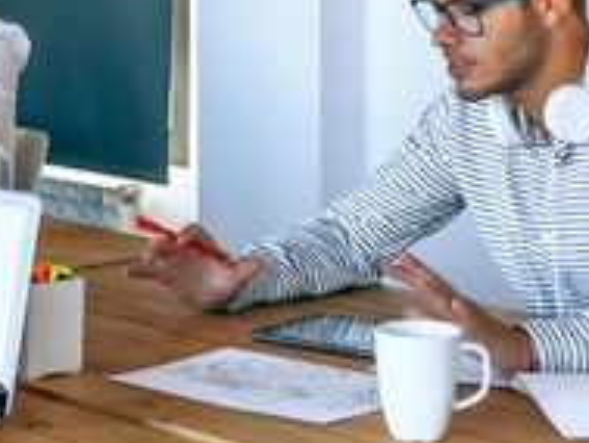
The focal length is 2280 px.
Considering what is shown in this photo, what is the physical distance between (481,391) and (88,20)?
138 inches

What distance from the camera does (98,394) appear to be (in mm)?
2493

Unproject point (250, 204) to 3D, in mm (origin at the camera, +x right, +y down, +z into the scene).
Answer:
(-103, -40, 5363)

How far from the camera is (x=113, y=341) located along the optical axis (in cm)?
277

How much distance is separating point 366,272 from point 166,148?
2413 mm

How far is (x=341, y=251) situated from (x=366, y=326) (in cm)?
34

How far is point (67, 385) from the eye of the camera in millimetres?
2532

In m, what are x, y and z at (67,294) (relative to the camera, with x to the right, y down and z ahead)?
(-0.26, 0.08, 2.56)

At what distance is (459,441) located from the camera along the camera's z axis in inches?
90.4

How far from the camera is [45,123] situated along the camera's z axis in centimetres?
586

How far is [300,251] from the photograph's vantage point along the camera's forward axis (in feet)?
10.1

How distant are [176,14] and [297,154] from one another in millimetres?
493

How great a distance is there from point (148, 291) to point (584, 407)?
0.85 m

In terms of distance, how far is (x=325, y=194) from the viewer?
515 centimetres

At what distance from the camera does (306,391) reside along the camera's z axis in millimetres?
2505

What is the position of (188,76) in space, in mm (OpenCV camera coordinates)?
(-253, -346, 5450)

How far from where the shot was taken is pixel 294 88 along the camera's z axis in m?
5.18
